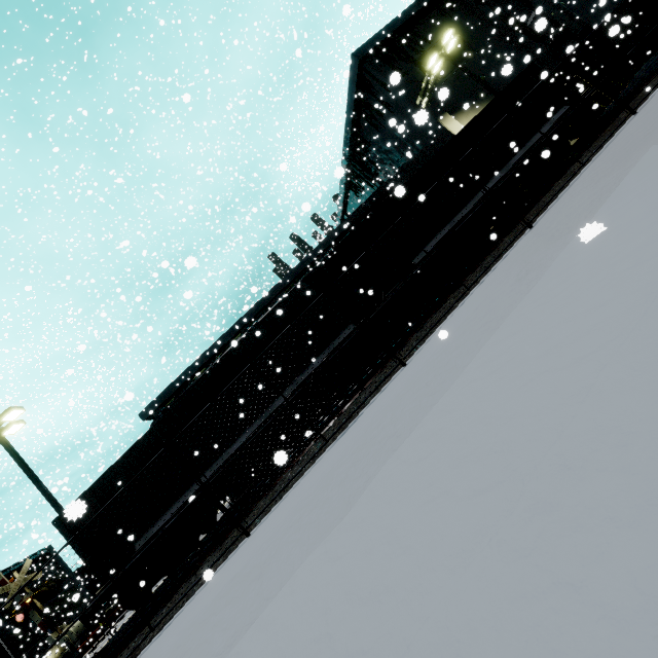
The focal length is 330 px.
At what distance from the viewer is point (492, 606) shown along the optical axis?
0.73m

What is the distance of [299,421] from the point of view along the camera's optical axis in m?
18.2

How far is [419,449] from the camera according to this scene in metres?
1.85

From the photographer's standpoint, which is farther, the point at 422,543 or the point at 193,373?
the point at 193,373

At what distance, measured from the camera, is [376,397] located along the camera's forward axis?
626cm

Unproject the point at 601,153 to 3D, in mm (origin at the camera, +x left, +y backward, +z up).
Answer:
(-6116, -7371, 3927)

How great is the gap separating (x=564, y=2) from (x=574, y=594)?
1603 inches

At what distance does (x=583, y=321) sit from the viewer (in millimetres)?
1421

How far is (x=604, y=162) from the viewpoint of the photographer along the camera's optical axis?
689 centimetres

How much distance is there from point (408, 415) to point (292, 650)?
2751 millimetres

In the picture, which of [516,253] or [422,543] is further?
[516,253]

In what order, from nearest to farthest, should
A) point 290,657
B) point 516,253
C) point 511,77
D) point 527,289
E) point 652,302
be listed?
point 652,302 < point 290,657 < point 527,289 < point 516,253 < point 511,77

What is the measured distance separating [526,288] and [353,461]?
9.82 feet

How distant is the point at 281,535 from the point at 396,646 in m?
3.47

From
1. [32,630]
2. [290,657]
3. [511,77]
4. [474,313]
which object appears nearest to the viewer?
[290,657]

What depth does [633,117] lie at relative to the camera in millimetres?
7645

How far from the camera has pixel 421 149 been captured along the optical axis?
2645 centimetres

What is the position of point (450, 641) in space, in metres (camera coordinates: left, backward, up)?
(-0.28, -0.75, -0.71)

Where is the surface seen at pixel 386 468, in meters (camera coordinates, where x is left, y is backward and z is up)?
(-0.36, -2.05, -0.87)

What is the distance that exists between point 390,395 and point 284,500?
2678 millimetres

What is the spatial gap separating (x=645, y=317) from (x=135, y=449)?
13.2 meters

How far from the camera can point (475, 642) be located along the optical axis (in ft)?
2.30

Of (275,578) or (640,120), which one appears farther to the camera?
(640,120)
